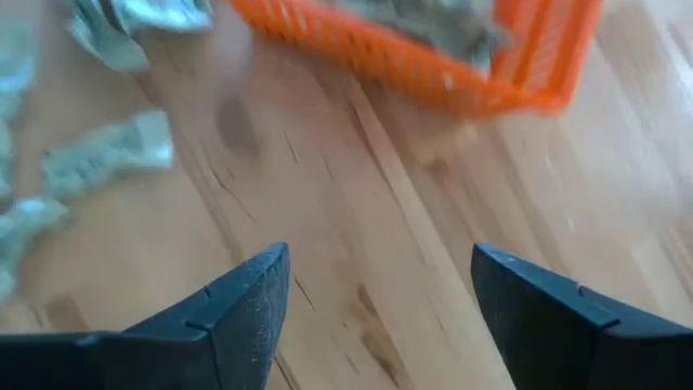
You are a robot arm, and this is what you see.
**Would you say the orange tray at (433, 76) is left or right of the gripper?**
Right

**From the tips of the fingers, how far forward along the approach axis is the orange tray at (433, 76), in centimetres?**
6 cm

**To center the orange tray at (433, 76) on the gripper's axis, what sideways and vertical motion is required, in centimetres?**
2 cm right and 5 cm up

